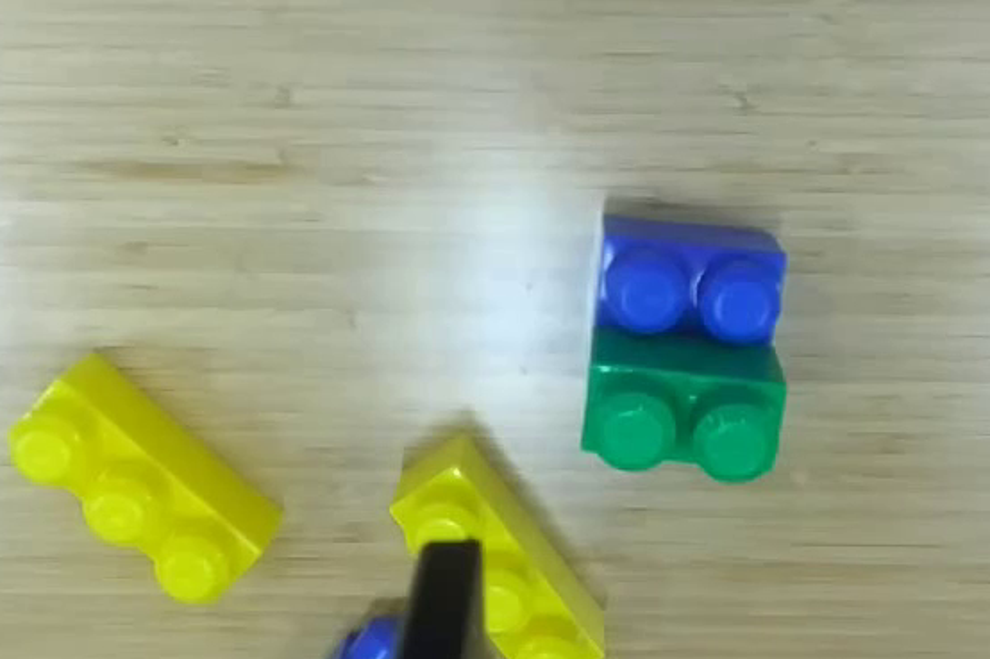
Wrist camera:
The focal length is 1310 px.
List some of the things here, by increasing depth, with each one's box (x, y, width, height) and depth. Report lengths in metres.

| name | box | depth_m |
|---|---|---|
| green toy block | [581, 325, 205, 157] | 0.402 |
| blue toy block | [597, 214, 191, 131] | 0.427 |
| yellow toy block | [9, 354, 272, 250] | 0.464 |

